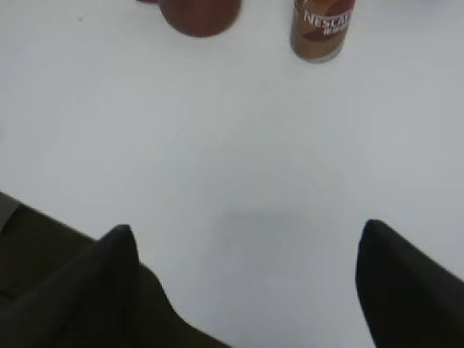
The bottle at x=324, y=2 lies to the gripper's right.
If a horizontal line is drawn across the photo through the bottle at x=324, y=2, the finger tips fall below it.
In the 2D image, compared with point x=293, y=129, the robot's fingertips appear lower.
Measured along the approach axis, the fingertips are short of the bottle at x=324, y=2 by 0.29 m.
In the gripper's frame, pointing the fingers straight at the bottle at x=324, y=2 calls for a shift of 0.07 m to the right and 0.05 m up.
